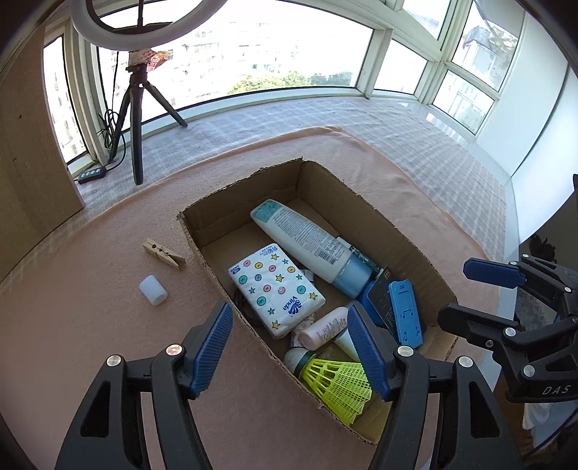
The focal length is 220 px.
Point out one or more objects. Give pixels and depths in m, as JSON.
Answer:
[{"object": "black tripod", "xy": [136, 119], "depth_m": 0.237}, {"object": "yellow shuttlecock", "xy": [336, 383], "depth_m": 0.139}, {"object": "blue plastic stand", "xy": [406, 311], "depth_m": 0.204}, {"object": "checked cloth", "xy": [415, 145], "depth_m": 0.525}, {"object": "open cardboard box", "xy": [374, 230], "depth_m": 0.235}, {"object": "wooden clothespin", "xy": [164, 255], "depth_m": 0.215}]

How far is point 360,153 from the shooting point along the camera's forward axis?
1.338 feet

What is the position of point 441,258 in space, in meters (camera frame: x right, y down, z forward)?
(0.237, 0.018, 0.291)

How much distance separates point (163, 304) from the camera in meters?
0.20

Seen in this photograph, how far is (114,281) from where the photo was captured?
0.643 feet

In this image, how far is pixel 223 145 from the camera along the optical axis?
0.36 meters

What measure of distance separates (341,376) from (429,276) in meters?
0.14

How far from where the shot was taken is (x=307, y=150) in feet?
1.25

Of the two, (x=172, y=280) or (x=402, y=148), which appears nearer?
(x=172, y=280)

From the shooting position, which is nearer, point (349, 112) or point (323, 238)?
point (323, 238)

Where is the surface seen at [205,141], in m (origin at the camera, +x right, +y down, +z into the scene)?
(-0.161, -0.197, 0.363)

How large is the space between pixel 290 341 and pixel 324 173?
18.7 centimetres

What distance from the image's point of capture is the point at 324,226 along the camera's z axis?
0.28 metres

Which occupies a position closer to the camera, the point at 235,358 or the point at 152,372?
the point at 152,372

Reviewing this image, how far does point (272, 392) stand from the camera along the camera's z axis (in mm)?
170

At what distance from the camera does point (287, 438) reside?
14.6 centimetres

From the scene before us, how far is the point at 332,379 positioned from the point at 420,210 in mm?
326

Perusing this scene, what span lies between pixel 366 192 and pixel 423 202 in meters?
0.13
